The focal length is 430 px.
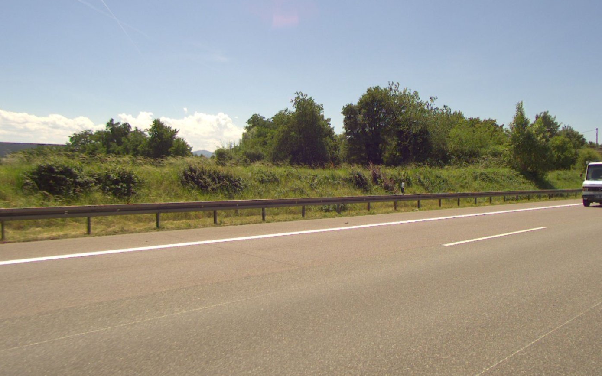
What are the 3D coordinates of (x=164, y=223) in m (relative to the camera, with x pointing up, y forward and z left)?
(-1.08, 13.62, 4.32)

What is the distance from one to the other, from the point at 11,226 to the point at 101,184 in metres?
3.48

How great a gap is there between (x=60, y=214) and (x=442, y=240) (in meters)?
9.79

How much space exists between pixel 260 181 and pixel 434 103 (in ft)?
129

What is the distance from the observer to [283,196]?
19853mm

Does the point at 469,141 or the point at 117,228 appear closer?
the point at 117,228

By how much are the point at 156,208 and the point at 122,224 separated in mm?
1722

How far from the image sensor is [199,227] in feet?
43.1

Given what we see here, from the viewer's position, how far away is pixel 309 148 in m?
68.1

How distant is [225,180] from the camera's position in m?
18.4

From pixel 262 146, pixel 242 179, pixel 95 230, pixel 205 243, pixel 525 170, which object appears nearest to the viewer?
pixel 205 243

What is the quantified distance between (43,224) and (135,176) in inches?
158

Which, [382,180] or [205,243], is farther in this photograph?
[382,180]

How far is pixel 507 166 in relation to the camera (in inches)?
1582

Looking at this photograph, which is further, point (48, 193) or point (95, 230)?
point (48, 193)

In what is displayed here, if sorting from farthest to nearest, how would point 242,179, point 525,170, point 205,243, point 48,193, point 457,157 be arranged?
point 457,157 > point 525,170 > point 242,179 > point 48,193 > point 205,243

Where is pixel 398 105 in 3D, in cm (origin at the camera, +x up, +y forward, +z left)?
(1067, 5723, -1302)

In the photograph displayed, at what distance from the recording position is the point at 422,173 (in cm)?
2941

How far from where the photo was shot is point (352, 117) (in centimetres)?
6008

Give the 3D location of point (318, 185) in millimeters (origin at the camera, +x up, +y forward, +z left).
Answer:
(147, 22328, -917)

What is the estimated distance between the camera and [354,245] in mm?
9556

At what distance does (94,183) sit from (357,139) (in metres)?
48.3

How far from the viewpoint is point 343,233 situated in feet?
38.3
